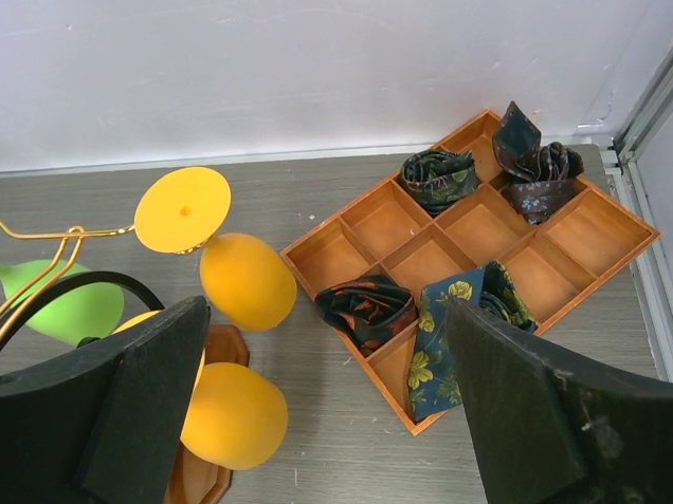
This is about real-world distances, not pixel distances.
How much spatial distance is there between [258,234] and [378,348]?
24.6 centimetres

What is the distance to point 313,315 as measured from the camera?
0.525 m

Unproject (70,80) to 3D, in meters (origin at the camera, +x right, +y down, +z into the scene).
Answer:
(-0.370, -0.238, 0.569)

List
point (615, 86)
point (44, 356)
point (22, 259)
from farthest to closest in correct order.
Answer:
point (22, 259)
point (44, 356)
point (615, 86)

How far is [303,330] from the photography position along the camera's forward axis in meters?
0.518

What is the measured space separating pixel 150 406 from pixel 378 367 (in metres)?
0.395

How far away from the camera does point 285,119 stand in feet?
2.001

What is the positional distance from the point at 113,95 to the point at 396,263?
0.467 m

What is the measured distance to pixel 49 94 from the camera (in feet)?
1.955

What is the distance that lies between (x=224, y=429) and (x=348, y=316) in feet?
0.613

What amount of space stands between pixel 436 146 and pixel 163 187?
0.365m

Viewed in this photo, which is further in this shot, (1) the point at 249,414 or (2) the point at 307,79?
(2) the point at 307,79

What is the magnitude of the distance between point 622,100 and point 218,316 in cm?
59.8

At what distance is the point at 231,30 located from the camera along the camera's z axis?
1.600 feet

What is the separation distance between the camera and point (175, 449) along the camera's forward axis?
0.120m

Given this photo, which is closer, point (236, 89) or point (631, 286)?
point (631, 286)

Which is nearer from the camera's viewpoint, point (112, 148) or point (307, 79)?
point (307, 79)

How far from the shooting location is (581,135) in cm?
59.5

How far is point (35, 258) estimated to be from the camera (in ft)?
2.114

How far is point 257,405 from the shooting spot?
1.076 feet

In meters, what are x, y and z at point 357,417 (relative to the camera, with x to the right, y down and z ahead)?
(0.023, 0.186, 0.461)

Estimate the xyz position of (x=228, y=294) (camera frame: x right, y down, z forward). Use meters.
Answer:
(-0.097, 0.038, 0.369)

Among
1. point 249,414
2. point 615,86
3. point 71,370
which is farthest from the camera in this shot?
point 615,86
